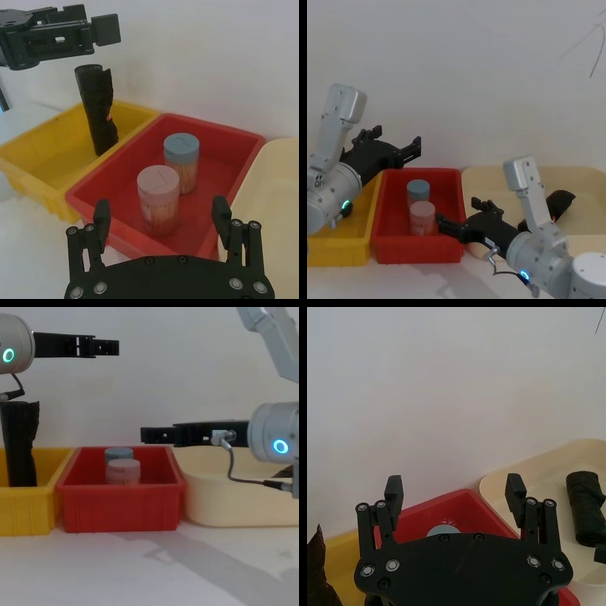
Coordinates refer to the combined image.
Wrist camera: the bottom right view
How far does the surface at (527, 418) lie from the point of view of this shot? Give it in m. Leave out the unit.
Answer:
0.479
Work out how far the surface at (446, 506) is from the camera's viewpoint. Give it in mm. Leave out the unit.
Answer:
439
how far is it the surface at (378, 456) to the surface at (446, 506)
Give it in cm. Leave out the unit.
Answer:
15.9
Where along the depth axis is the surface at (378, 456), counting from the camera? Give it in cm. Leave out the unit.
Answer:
34.6
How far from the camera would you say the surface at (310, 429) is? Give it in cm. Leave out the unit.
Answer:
28.0
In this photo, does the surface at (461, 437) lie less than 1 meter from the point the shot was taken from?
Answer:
yes
